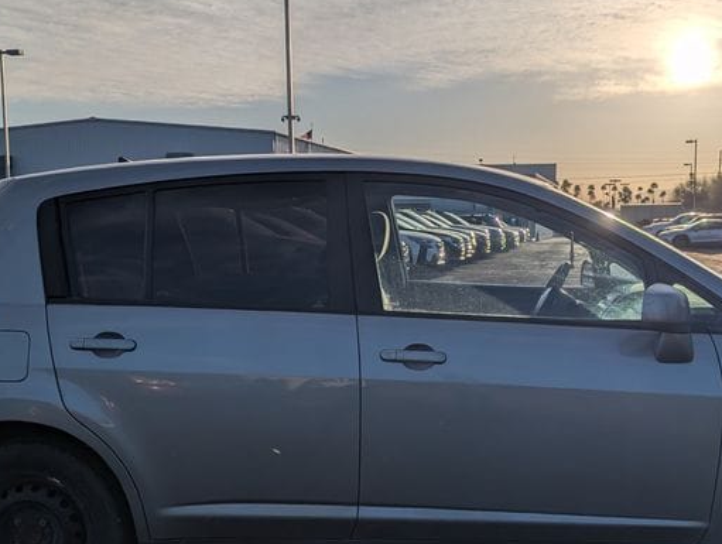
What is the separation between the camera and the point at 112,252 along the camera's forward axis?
3.81 metres

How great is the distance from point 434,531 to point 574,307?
0.98m

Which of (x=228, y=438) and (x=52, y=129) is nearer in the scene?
(x=228, y=438)

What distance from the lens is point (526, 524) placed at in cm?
349

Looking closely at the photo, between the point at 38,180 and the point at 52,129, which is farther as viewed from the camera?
the point at 52,129

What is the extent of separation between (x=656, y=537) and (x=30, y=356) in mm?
2401

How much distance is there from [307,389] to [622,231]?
1327 mm

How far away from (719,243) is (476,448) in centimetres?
4502

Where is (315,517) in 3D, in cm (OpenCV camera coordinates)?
(-16, 91, 356)

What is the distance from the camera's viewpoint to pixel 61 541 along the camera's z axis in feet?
12.3

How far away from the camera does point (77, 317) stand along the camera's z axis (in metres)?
3.72

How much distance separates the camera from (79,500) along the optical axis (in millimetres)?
3697

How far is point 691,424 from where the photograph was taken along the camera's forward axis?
134 inches

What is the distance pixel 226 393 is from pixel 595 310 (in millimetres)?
1391

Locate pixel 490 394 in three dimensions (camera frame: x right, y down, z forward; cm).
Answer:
(47, 44, 345)

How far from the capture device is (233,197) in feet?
12.6

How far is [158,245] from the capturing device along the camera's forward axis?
150 inches

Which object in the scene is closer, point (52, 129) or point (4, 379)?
point (4, 379)

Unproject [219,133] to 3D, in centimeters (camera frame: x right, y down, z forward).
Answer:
(-821, -808, 5861)

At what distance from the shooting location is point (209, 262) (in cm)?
376

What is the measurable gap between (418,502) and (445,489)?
0.36ft
